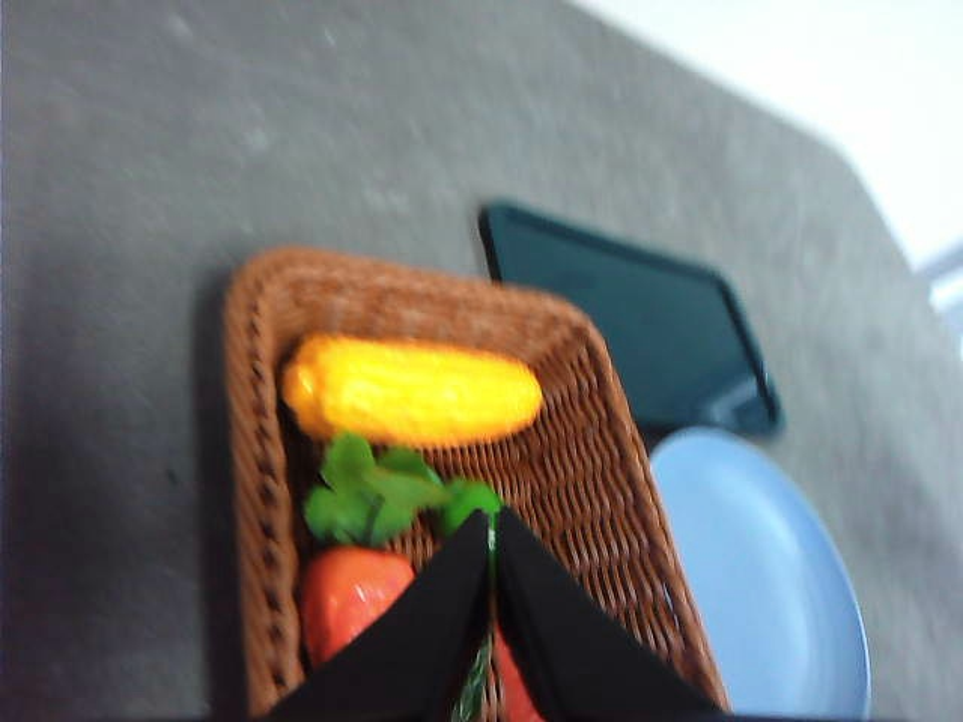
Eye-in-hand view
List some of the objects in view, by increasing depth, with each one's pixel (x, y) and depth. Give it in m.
1. red toy tomato: [345, 588]; 0.239 m
2. green leafy vegetable: [366, 500]; 0.253 m
3. yellow toy corn: [410, 393]; 0.280 m
4. brown wicker basket: [580, 477]; 0.348 m
5. light blue plate: [777, 602]; 0.449 m

